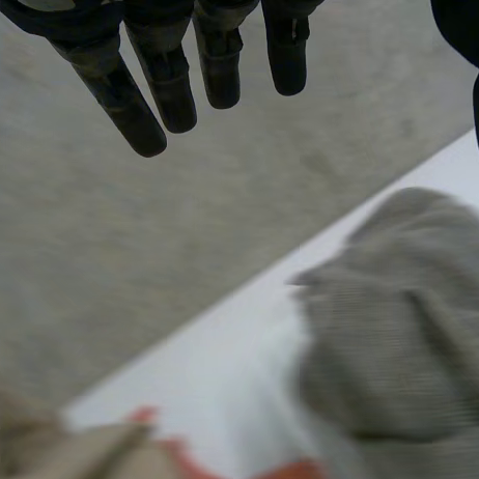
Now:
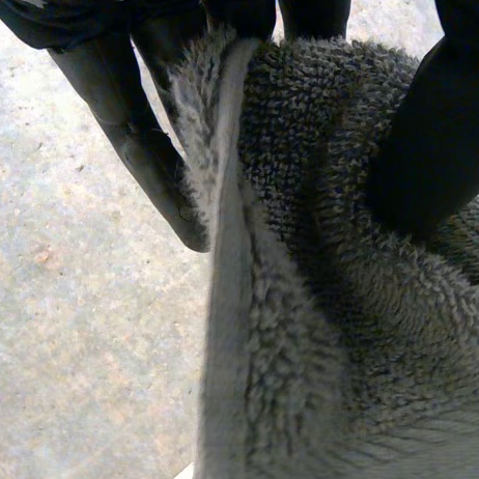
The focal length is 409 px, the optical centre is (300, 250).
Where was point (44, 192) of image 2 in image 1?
out of view
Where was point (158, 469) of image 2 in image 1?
[156, 325]
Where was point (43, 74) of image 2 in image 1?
out of view
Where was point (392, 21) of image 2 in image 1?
out of view
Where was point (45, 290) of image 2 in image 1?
[26, 104]
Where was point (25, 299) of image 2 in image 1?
[3, 111]
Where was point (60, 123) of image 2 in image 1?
out of view
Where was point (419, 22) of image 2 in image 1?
out of view
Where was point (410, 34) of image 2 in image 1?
out of view
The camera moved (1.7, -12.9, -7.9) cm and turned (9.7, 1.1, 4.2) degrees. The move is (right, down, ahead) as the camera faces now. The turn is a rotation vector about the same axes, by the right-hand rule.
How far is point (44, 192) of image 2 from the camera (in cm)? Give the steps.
Match in image 1: out of view, so can't triangulate
Depth by eye ≈ 58.7 cm
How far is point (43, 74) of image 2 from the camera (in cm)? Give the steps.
Match in image 1: out of view, so can't triangulate
Depth by eye ≈ 57.7 cm
